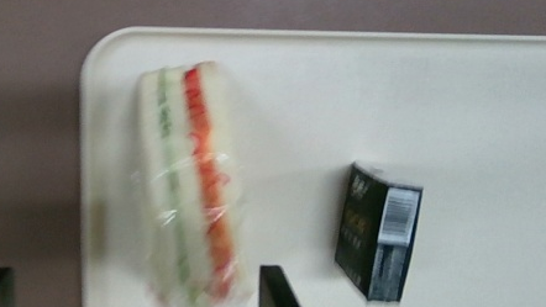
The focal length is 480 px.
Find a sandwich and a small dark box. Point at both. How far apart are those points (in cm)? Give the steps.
Sandwich: pixel (190, 191), depth ≈ 23.8 cm
Small dark box: pixel (377, 231), depth ≈ 28.6 cm
Gap across the image ≈ 11.6 cm
Depth gap = 28.6 - 23.8 = 4.8 cm
Distance = sqrt(gap across the image^2 + depth gap^2) = sqrt(11.6^2 + 4.8^2) = 12.6 cm
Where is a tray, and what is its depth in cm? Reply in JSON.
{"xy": [495, 105], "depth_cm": 33.8}
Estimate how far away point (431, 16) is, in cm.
32.9
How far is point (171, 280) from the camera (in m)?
0.238
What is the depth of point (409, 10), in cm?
32.7
